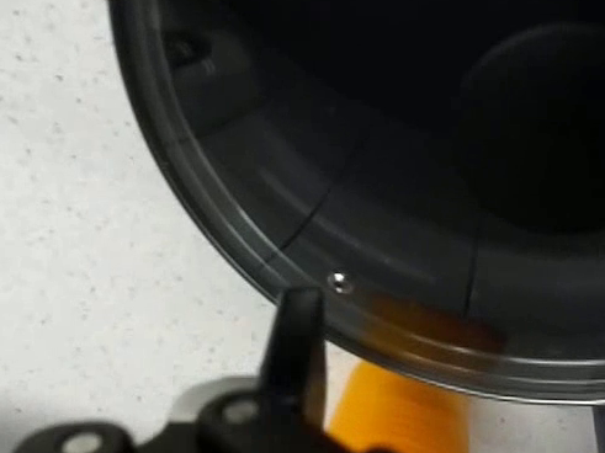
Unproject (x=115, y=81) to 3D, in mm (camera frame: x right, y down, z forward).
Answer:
(-75, -59, 375)

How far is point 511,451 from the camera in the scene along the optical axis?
1.441 ft

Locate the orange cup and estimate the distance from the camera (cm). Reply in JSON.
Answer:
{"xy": [401, 419], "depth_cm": 37.8}

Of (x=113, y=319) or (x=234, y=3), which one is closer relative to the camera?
(x=234, y=3)

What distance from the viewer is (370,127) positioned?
34.5 cm

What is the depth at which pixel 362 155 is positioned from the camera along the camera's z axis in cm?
35.0

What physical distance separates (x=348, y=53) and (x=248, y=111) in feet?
0.139

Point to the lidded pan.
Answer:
[587, 6]

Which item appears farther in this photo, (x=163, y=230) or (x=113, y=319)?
(x=113, y=319)

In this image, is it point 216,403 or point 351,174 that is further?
point 351,174

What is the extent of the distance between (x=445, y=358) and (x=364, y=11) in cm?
13.3

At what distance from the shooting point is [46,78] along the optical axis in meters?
0.381

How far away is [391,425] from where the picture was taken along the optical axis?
37.4cm

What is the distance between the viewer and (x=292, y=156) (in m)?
0.346

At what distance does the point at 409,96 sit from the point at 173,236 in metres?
0.135

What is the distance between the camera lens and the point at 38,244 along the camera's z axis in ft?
1.420

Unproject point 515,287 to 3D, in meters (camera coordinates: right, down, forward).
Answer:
(0.087, 0.025, 0.361)

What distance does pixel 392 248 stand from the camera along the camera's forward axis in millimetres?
360

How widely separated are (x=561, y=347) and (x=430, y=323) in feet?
0.169
